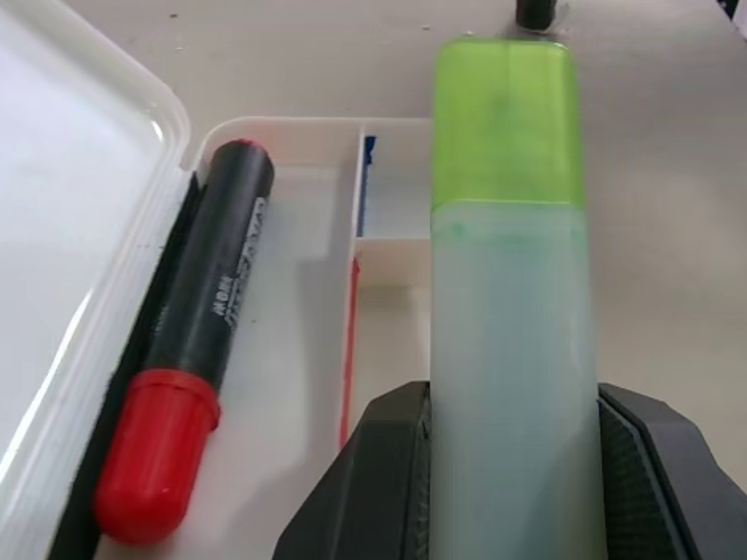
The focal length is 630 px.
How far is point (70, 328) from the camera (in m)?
0.140
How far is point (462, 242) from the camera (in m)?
0.096
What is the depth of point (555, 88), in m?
0.104
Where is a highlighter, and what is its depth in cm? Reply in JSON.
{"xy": [508, 379], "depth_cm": 8.7}
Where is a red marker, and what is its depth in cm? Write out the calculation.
Position in the image: (190, 355)
Edge pixels: (153, 331), (229, 356)
Size in pixels = √((229 − 153)² + (356 − 331)²) = 80 px
Real size ≈ 1.7 cm
Depth = focal length × real size ÷ size in pixels = 630 × 1.7 ÷ 80 = 13.4 cm
